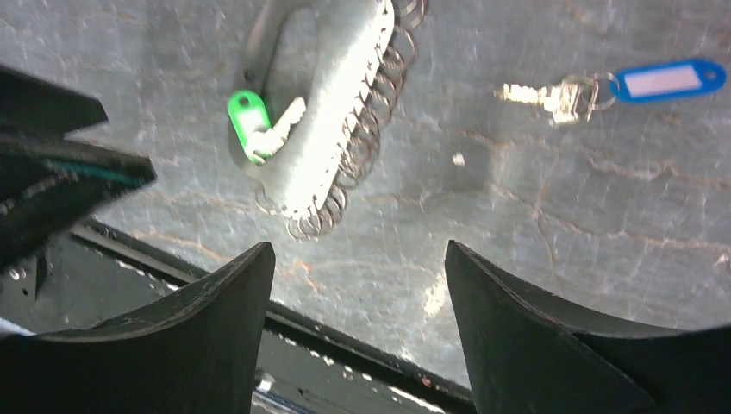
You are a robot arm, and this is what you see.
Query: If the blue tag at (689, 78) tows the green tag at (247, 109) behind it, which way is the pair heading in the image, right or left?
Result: right
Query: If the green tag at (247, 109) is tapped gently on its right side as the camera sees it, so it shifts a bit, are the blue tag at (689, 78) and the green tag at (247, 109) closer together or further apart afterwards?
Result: further apart
